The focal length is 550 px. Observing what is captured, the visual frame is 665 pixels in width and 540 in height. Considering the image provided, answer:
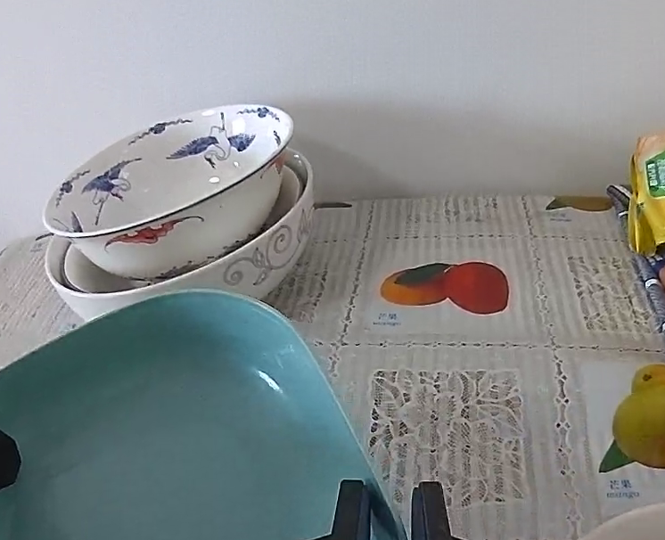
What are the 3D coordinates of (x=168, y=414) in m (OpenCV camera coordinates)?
(-0.052, 0.044, 0.163)

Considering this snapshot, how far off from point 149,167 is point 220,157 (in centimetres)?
5.9

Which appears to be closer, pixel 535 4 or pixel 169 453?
pixel 169 453

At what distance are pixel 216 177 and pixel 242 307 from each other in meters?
0.287

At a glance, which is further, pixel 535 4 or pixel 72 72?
pixel 72 72

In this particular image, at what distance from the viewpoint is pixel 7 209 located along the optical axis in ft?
1.740

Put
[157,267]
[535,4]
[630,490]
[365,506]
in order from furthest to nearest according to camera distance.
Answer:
[535,4]
[157,267]
[630,490]
[365,506]

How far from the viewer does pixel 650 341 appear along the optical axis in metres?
0.289

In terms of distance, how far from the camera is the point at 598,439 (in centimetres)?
24.4

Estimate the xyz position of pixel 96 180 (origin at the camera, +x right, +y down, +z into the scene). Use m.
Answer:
(-0.184, -0.075, 0.400)

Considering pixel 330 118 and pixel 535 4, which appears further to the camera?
pixel 330 118

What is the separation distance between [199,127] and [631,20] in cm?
35.3

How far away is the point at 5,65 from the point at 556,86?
1.632 ft

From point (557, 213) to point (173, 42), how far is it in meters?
0.343

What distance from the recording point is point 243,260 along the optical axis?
307mm

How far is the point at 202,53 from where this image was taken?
0.424 m

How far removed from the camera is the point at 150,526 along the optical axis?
0.142 metres

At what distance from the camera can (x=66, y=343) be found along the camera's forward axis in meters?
0.165

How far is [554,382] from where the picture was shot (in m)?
0.272

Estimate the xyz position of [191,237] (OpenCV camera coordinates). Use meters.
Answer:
(-0.081, -0.020, 0.310)

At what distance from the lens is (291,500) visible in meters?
0.142

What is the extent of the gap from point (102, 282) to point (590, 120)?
387mm

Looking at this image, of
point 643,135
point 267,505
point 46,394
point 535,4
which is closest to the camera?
point 267,505
